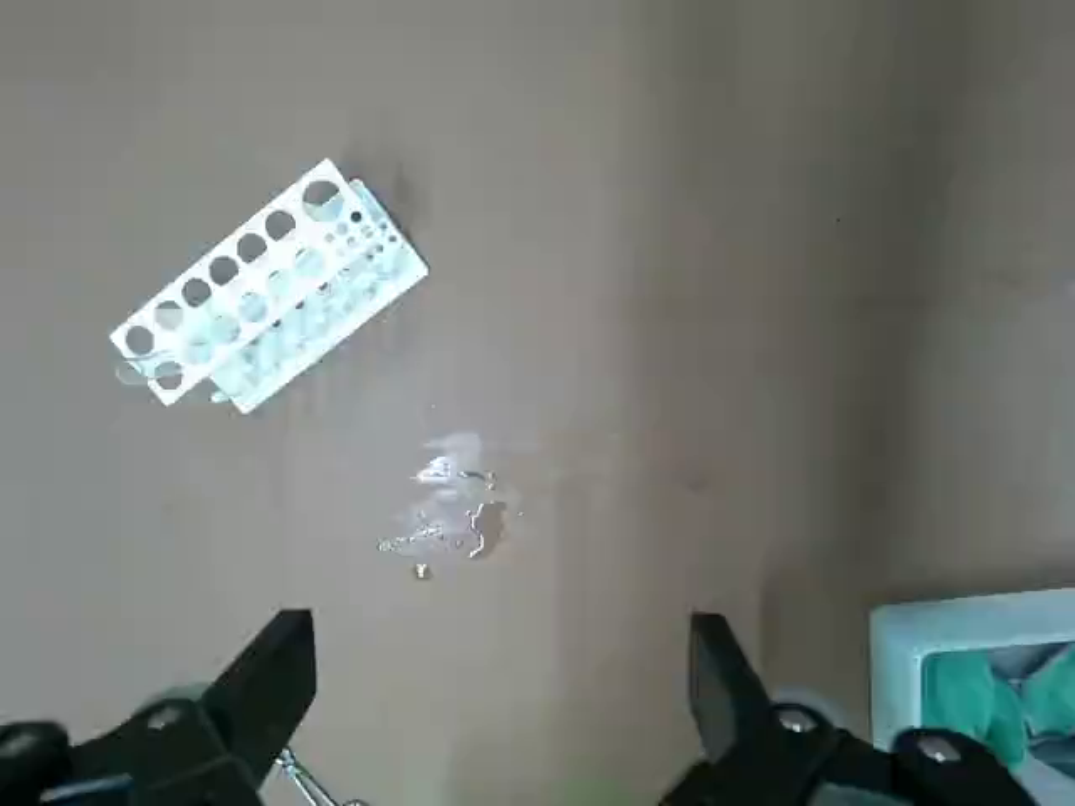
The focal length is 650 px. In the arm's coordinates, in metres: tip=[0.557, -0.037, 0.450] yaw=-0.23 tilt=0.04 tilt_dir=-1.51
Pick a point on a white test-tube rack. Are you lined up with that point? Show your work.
White test-tube rack: pixel (259, 284)
Going straight down, the gripper lands at: (534, 388)
Error right in the image ~ -0.206 m
Error up in the image ~ 0.092 m
Image right, in the arm's axes = (cos(yaw), sin(yaw)) = (cos(-0.23), sin(-0.23)) = (0.974, -0.228)
Image up, in the arm's axes = (-sin(yaw), cos(yaw)) = (0.228, 0.974)
Move = error right * image right + error up * image up = -0.206 * (0.974, -0.228) + 0.092 * (0.228, 0.974) = (-0.180, 0.137) m
Goal = tip + move = (0.557, -0.037) + (-0.180, 0.137) = (0.377, 0.100) m
Distance to move = sqrt((-0.180)**2 + 0.137**2) = 0.226 m
Lined up (within 0.02 m)? 0.226 >= 0.02, so no
